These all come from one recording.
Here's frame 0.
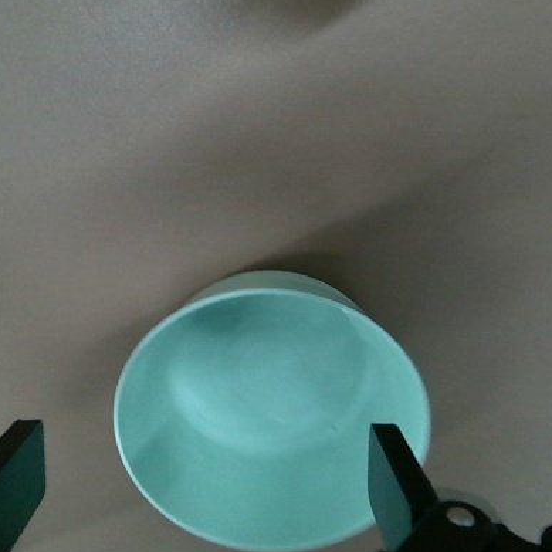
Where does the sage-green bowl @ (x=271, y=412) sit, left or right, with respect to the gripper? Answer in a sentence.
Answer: The lateral correction needed for the sage-green bowl @ (x=271, y=412) is to the right.
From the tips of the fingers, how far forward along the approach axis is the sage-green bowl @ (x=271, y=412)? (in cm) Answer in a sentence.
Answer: Only counting the approach direction, the sage-green bowl @ (x=271, y=412) is forward of the fingertip plane by 9.5 cm.
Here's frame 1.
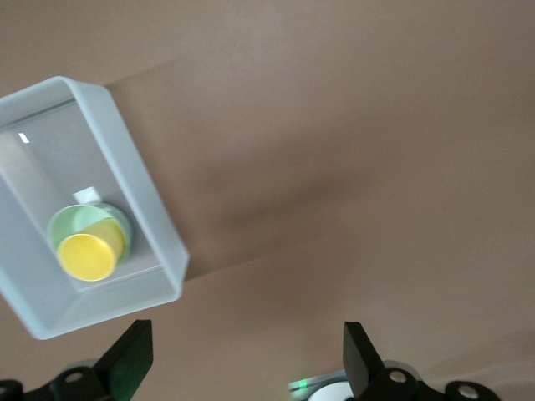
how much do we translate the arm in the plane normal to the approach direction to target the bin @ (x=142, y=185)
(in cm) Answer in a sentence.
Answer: In the plane normal to the approach direction, the tool must move to align with the bin @ (x=142, y=185) by 17.6 cm left and 6.3 cm up.
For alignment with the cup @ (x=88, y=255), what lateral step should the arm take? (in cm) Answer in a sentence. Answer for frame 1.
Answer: To line the gripper up with the cup @ (x=88, y=255), it needs to move 24.7 cm left.
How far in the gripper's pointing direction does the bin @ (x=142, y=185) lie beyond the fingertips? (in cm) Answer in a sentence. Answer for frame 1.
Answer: Only counting the approach direction, the bin @ (x=142, y=185) is forward of the fingertip plane by 31.3 cm.
